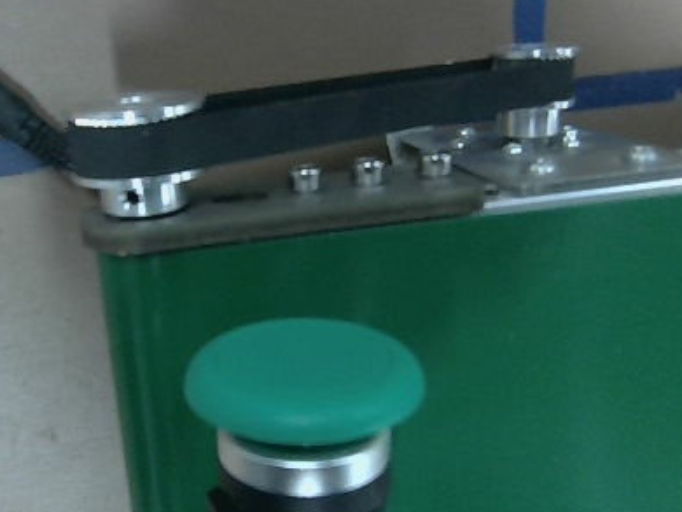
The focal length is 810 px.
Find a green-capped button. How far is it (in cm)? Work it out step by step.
Pixel: (280, 381)
Endpoints: (186, 381), (424, 381)
Size in pixels = 424 - 186 = 238 px
True size ≈ 3.8 cm
Distance from the camera = focal length · true size / size in pixels = 810 · 3.8 / 238 = 12.9 cm
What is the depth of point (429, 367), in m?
0.181
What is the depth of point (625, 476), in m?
0.203
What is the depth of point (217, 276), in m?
0.163
